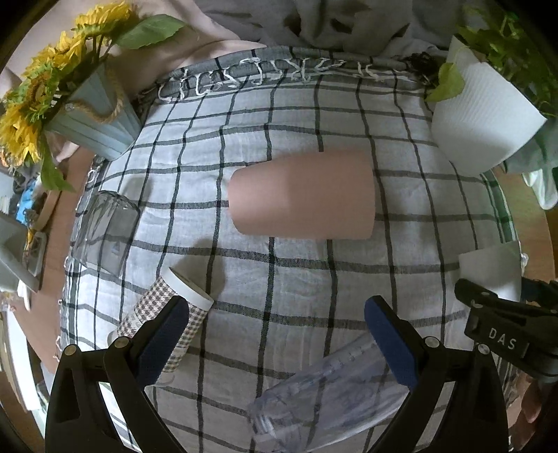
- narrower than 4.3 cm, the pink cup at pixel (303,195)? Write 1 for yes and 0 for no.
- 0
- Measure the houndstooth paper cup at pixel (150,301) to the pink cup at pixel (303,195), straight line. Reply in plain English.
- Just about 14.4 cm.
